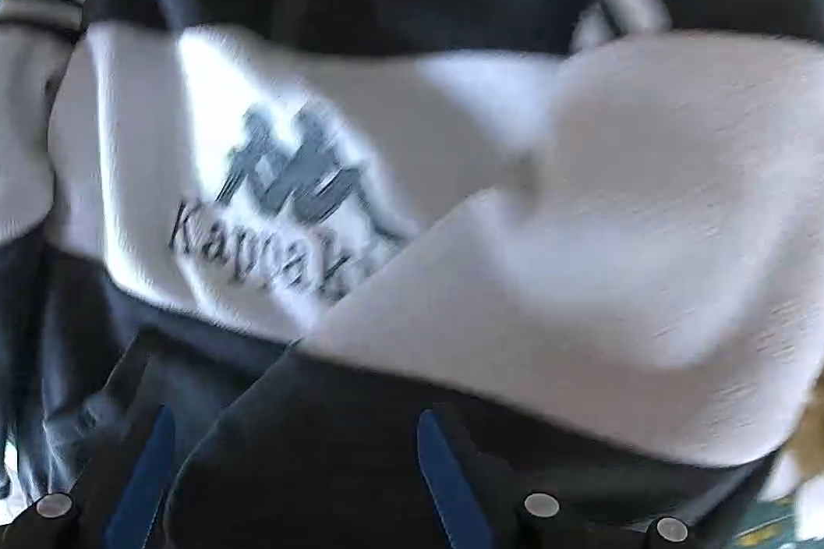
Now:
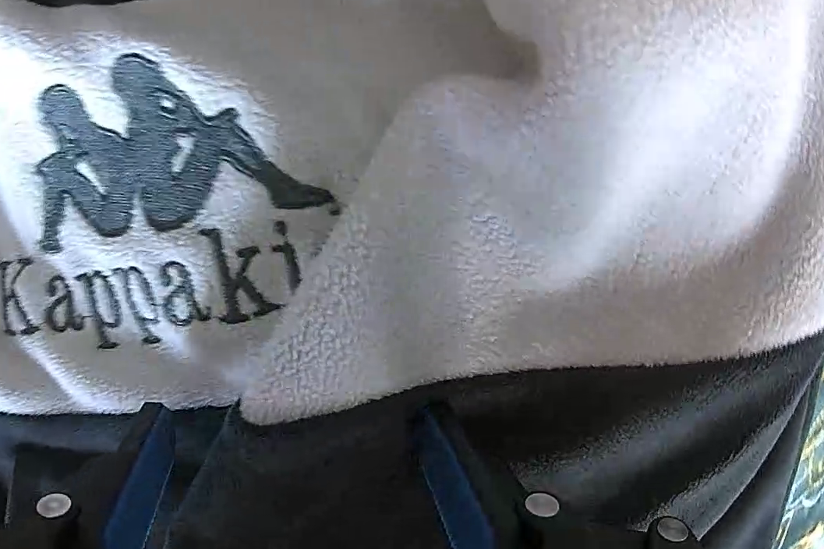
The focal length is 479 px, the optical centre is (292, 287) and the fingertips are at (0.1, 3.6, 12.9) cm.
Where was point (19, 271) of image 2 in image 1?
[193, 210]
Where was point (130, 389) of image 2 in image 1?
[242, 314]
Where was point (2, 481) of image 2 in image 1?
[120, 347]
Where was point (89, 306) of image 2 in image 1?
[235, 251]
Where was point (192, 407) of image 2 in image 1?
[273, 341]
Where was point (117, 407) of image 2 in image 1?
[229, 322]
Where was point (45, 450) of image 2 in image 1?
[164, 336]
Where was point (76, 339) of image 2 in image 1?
[218, 269]
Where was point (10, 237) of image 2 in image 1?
[194, 186]
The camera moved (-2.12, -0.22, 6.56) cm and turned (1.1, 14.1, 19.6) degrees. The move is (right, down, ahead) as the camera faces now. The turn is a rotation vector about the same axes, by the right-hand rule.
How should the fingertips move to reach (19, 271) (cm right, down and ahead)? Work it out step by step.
Match in image 1: (193, 210)
Lens distortion: too large to triangulate
Estimated depth ≈ 13.8 cm
Right of the camera ≈ -8.9 cm
Down from the camera ≈ -0.5 cm
From the fingertips = (right, down, depth) - fingertips = (-8.9, -0.5, 13.8) - (0.1, 3.6, 12.9) = (-9.0, -4.1, 0.9) cm
Between the fingers? no
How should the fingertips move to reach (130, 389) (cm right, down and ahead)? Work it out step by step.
Match in image 1: (242, 314)
Lens distortion: too large to triangulate
Estimated depth ≈ 13.5 cm
Right of the camera ≈ -4.8 cm
Down from the camera ≈ 3.1 cm
From the fingertips = (right, down, depth) - fingertips = (-4.8, 3.1, 13.5) - (0.1, 3.6, 12.9) = (-4.9, -0.5, 0.6) cm
Between the fingers? maybe
